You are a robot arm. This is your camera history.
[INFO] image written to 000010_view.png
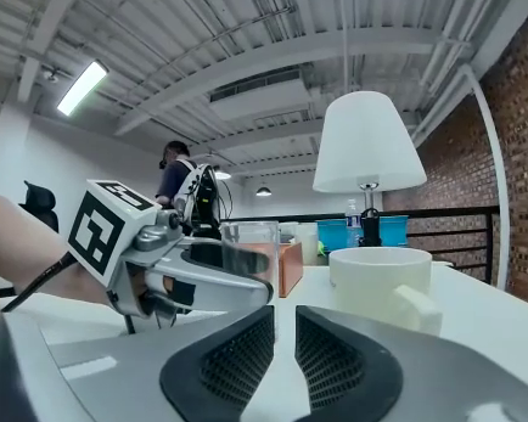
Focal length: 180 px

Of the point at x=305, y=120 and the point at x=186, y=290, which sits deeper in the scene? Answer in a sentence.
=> It's the point at x=305, y=120.
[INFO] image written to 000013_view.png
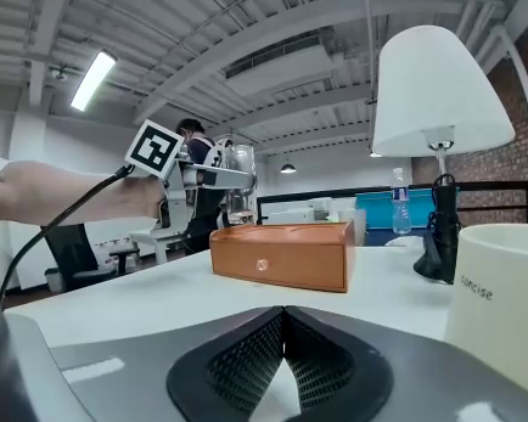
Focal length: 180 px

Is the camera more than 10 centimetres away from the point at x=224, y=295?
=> Yes
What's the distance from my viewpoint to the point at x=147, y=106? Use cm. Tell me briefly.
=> Maybe 276 centimetres.
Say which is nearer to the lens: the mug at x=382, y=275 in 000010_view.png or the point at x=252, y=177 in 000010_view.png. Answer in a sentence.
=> That would be the mug at x=382, y=275 in 000010_view.png.
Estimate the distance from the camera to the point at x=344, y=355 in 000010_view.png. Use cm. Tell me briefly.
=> Maybe 6 centimetres.
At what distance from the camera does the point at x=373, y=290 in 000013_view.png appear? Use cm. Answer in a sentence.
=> Its depth is about 21 centimetres.
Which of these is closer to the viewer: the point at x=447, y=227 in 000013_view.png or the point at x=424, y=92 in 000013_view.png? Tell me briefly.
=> Should be the point at x=424, y=92 in 000013_view.png.
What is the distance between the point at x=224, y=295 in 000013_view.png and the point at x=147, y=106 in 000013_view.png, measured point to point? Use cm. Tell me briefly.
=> About 376 centimetres, straight-line.
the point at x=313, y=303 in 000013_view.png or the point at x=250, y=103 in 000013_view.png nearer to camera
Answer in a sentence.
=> The point at x=313, y=303 in 000013_view.png sits closer.
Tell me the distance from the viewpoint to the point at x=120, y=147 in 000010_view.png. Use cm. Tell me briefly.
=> Approximately 324 centimetres.
